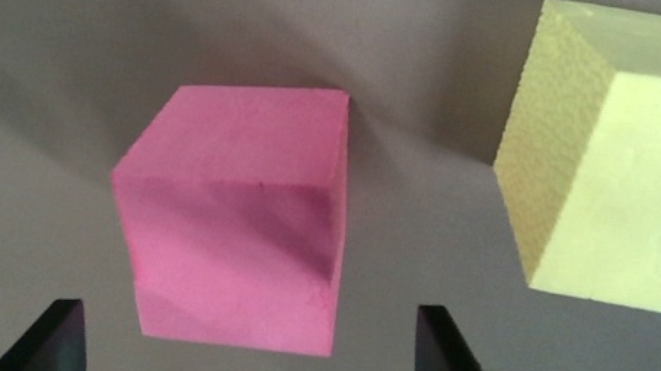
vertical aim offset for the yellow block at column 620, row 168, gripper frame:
up: 55 mm
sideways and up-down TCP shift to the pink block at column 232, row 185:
left: 3 mm and up: 48 mm
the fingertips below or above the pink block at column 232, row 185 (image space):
below
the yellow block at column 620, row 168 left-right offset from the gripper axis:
right: 83 mm
